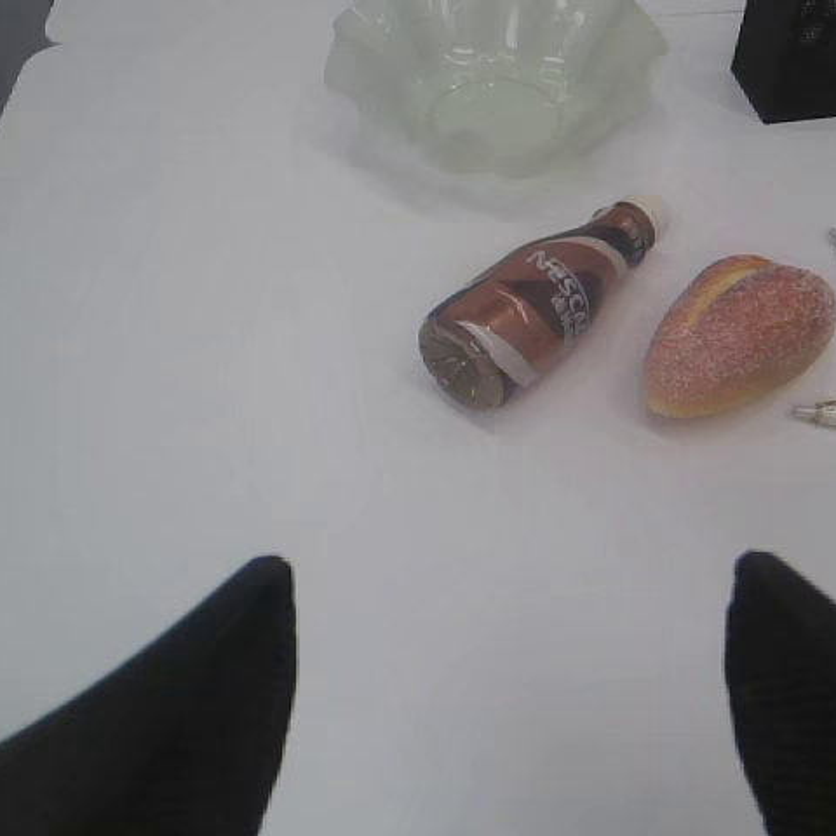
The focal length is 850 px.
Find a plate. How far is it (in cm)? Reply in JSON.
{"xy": [497, 79], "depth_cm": 62.2}
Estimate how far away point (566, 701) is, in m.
0.349
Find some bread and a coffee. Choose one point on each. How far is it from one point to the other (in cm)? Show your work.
Bread: pixel (741, 337), depth ≈ 39.5 cm
Coffee: pixel (530, 314), depth ≈ 40.8 cm
Difference across the image ≈ 9.7 cm
Depth difference = 40.8 - 39.5 = 1.3 cm
Distance = √(difference across the image² + depth difference²) = √(9.7² + 1.3²) = 9.8 cm
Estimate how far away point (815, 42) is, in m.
0.550
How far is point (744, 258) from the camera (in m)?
0.431
